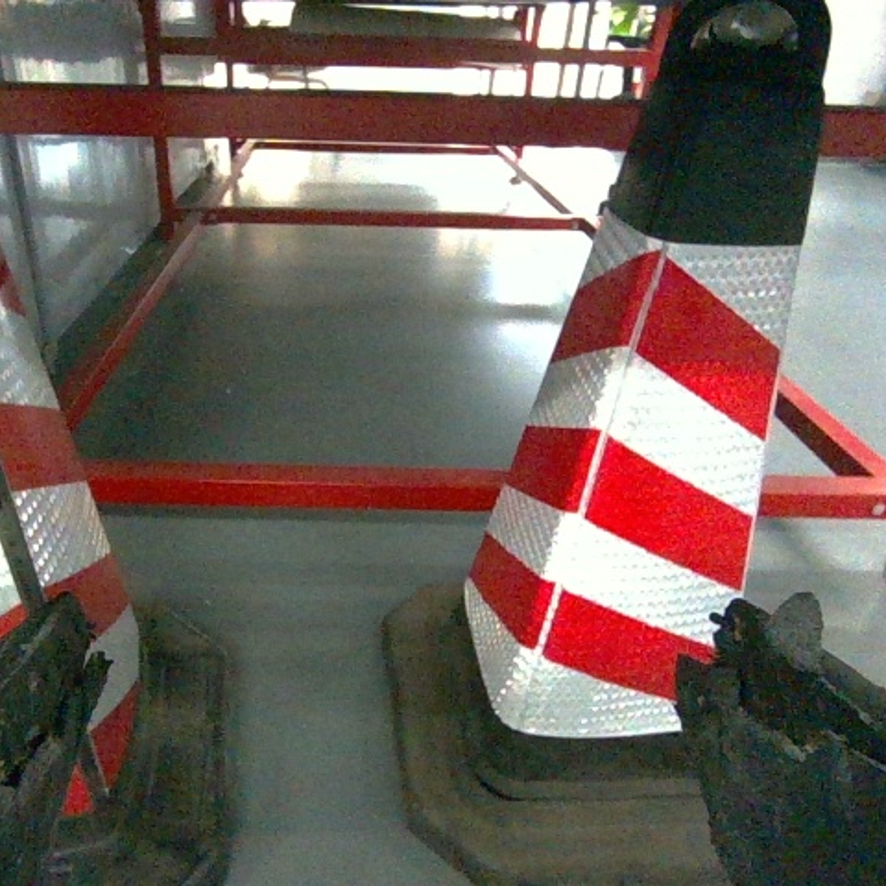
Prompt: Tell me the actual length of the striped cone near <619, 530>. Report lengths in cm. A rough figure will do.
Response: Roughly 41 cm.

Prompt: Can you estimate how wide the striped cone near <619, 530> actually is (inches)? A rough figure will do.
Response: Best guess: 7 in.

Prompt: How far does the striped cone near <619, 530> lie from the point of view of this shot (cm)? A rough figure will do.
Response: 56 cm.

